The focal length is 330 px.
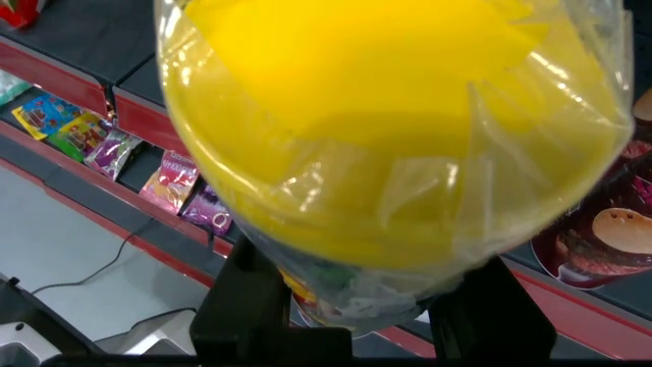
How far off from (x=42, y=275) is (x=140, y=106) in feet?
3.887

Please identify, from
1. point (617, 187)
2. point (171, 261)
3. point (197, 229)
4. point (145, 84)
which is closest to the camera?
point (617, 187)

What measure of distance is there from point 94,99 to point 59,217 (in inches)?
44.49

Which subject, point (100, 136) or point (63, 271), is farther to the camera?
point (63, 271)

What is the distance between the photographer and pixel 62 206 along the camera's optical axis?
124.0 centimetres

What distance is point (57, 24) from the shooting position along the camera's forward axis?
1.373 feet

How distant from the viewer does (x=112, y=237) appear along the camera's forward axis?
1190mm

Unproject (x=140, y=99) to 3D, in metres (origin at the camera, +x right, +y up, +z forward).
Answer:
(-0.193, 0.089, 0.347)

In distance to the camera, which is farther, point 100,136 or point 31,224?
point 31,224

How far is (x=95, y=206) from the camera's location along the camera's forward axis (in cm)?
117.7

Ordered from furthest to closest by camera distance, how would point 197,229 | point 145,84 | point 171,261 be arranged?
point 171,261 → point 197,229 → point 145,84

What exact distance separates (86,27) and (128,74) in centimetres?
11.6

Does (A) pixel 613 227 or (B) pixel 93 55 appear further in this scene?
(B) pixel 93 55

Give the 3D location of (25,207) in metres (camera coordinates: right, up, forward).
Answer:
(-1.113, -0.082, 1.239)

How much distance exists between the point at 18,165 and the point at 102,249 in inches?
18.58

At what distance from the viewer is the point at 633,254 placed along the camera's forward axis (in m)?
0.209

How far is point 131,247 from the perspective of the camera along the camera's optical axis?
118.0 centimetres

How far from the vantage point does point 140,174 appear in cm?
79.3

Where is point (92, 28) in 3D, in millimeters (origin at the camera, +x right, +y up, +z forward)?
(-293, 197, 417)

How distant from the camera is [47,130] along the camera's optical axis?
83.0 cm

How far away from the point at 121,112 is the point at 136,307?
3.186 ft

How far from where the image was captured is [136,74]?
372mm

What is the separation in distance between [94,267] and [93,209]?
7.93 inches
